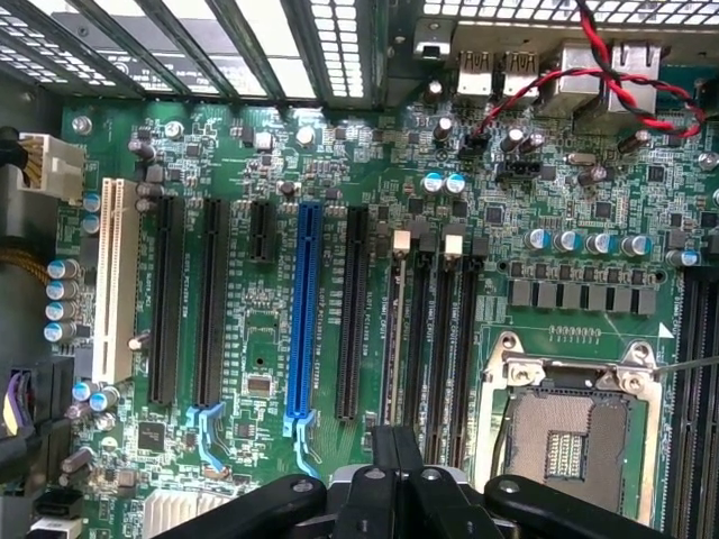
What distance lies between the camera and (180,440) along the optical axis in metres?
0.198

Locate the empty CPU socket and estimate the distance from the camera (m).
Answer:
[567,432], 0.189 m

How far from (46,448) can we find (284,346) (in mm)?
108

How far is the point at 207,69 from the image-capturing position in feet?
0.536

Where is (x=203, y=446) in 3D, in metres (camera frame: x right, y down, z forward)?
(-0.065, 0.072, 0.185)

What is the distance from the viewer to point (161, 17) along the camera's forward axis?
0.421 ft

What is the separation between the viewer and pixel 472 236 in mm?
191

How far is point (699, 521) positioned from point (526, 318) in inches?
4.48

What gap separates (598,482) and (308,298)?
14.8 centimetres

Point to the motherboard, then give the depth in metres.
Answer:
[337,168], 0.193 metres

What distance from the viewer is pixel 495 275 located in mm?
191

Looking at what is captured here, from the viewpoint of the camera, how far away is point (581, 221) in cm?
18.8

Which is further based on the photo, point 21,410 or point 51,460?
point 51,460

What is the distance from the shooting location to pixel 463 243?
188 millimetres

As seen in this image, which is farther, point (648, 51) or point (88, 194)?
point (88, 194)

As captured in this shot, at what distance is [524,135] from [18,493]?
0.830 feet

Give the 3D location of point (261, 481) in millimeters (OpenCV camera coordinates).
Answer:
(-44, 92, 197)

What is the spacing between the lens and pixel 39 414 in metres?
0.178
